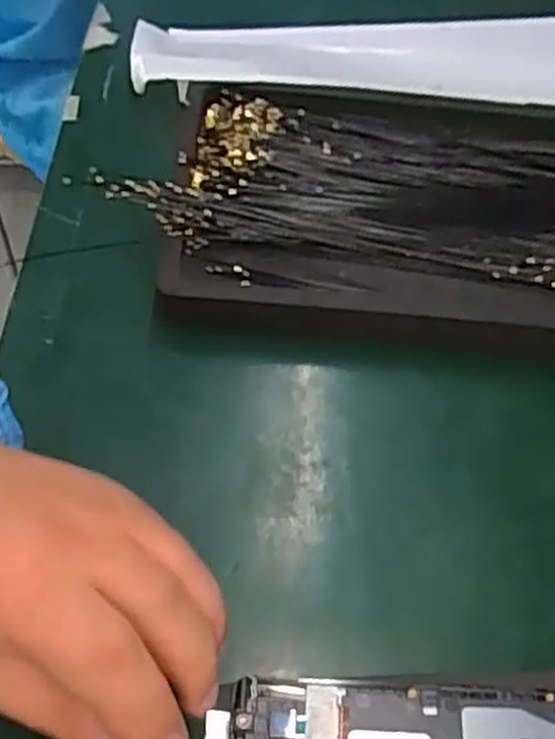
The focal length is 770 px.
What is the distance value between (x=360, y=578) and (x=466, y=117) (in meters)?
0.259

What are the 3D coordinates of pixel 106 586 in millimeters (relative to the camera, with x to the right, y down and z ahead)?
(-45, 58, 197)

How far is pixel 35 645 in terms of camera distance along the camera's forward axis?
0.186m

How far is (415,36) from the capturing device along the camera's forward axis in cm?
51.0

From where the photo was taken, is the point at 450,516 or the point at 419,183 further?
the point at 419,183

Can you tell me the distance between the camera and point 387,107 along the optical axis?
43.9 cm

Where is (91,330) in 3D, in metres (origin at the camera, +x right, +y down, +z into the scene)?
(-0.085, -0.016, 0.364)

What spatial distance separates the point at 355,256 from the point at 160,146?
0.384ft

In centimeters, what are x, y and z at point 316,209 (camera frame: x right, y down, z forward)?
(1.9, -7.3, 39.6)

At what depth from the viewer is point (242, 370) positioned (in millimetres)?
353

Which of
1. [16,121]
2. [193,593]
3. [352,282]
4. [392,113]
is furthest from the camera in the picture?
[16,121]

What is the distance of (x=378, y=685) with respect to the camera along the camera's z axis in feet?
0.803

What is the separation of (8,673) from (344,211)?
27.4 centimetres

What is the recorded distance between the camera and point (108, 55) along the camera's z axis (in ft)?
1.610

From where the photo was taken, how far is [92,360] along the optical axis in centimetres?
35.8

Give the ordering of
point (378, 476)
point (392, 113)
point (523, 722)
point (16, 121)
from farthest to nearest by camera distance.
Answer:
point (16, 121) → point (392, 113) → point (378, 476) → point (523, 722)

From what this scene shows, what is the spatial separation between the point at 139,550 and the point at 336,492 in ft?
0.420

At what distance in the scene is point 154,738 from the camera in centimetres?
18.2

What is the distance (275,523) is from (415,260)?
0.149 m

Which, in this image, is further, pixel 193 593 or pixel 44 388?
pixel 44 388

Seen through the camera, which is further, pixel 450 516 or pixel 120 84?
pixel 120 84

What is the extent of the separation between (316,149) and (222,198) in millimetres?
59

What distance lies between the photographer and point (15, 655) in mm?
191
